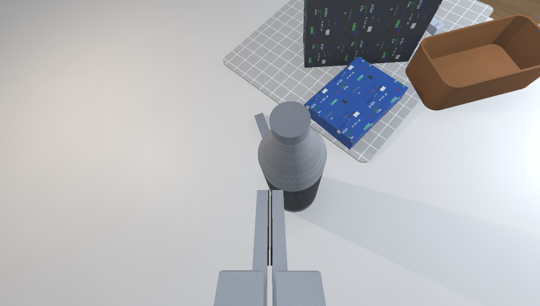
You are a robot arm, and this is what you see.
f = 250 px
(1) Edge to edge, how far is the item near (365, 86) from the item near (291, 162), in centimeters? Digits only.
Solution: 7
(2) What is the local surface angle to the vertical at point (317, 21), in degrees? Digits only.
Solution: 0
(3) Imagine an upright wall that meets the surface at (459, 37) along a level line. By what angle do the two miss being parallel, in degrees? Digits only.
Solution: 0
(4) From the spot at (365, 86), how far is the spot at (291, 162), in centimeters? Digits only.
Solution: 26
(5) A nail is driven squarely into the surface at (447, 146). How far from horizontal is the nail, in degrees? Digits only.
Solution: 90
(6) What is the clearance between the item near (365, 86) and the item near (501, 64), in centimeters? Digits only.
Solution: 3
